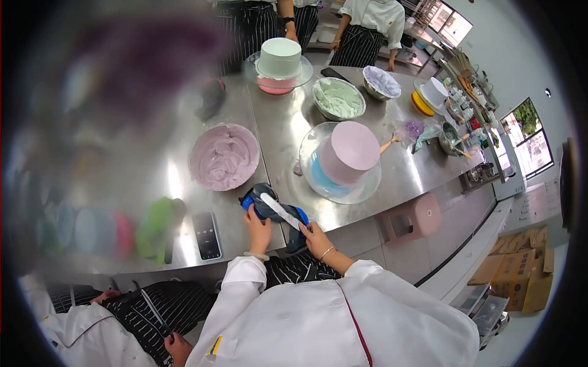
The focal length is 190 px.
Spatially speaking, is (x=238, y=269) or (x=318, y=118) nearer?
(x=238, y=269)

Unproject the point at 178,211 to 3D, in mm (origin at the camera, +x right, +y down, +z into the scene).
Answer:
(-375, 88, 555)

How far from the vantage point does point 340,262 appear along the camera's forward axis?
0.477 metres

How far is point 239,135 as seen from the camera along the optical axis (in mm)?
609

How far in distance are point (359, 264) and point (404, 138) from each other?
0.694 meters

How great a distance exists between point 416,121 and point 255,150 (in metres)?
0.904

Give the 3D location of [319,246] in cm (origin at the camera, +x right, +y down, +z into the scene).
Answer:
(8.9, 17.7, 52.0)

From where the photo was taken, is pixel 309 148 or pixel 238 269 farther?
pixel 309 148

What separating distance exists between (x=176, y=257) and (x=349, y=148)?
639mm

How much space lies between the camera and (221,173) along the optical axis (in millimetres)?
606

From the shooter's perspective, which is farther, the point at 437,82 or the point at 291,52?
the point at 437,82

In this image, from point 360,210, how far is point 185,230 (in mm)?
619

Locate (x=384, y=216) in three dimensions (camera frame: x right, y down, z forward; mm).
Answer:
(772, 249, 1357)

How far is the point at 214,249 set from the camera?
53.7 centimetres

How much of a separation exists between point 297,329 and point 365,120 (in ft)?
2.844

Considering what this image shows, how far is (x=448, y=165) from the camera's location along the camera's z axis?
2.811ft

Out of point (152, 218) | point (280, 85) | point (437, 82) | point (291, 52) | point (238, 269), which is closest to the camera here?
point (238, 269)

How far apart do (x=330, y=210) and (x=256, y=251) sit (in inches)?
11.80

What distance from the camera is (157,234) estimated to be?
51.7cm

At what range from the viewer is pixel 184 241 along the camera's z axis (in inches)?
20.62

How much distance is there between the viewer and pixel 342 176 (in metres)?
0.583

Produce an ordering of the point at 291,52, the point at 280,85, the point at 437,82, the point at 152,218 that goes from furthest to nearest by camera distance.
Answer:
the point at 437,82, the point at 280,85, the point at 291,52, the point at 152,218

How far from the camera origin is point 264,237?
503 millimetres
